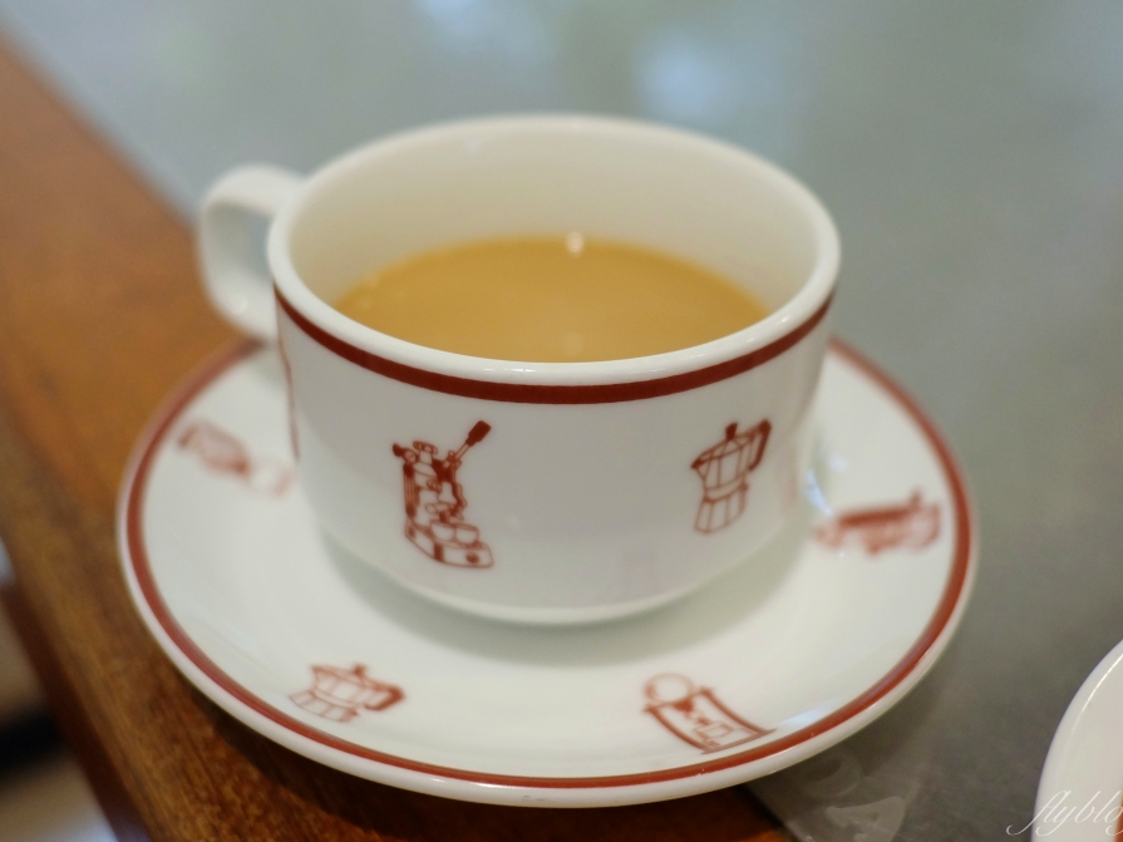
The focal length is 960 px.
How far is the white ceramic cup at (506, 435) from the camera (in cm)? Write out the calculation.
Edges: (200, 266), (838, 266)
Actual span ≈ 11.2 cm
Apparent span = 838 − 200 = 638 px
Depth = focal length × actual span ÷ apparent span = 960 × 11.2 ÷ 638 = 16.9 cm
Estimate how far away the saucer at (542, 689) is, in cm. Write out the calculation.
Edges: (122, 571), (973, 571)
Actual span ≈ 16.0 cm
Apparent span = 973 − 122 = 851 px
Depth = focal length × actual span ÷ apparent span = 960 × 16.0 ÷ 851 = 18.0 cm
